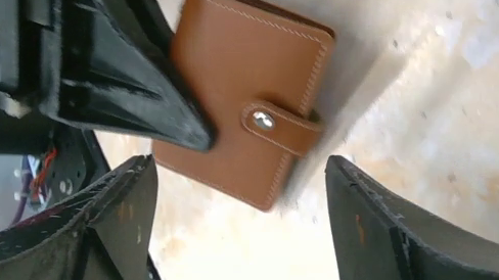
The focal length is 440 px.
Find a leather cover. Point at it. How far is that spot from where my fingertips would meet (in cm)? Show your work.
Where the fingertips would meet: at (237, 165), depth ~ 14.9 cm
Leather cover: at (251, 50), depth ~ 20.2 cm
Ahead = object depth - fingertip depth = 20.2 - 14.9 = 5.3 cm
Right of the fingertips ~ 0.5 cm
Down from the fingertips ~ -4.5 cm
Straight-line distance = sqrt(ahead**2 + right**2 + down**2) = sqrt(5.3**2 + 0.5**2 + (-4.5)**2) = 7.0 cm
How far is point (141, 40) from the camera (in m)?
0.211
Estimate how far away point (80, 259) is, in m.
0.084
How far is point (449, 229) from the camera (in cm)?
8.7
